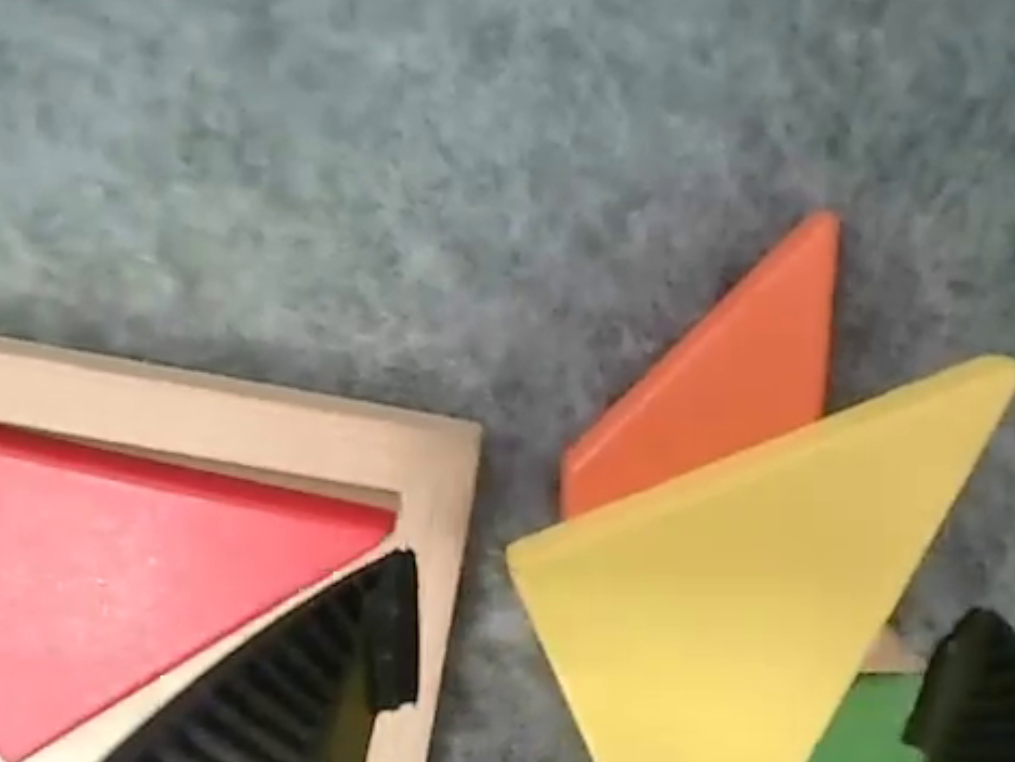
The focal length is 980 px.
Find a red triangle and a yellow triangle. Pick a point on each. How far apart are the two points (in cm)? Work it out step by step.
Red triangle: pixel (50, 572), depth ≈ 14.1 cm
Yellow triangle: pixel (710, 607), depth ≈ 12.2 cm
Difference in the image plane ≈ 8.9 cm
Depth difference = 14.1 - 12.2 = 1.9 cm
Distance = √(difference in the image plane² + depth difference²) = √(8.9² + 1.9²) = 9.1 cm
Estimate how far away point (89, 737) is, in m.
0.156
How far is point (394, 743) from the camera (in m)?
0.147
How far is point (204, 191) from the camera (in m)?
0.138
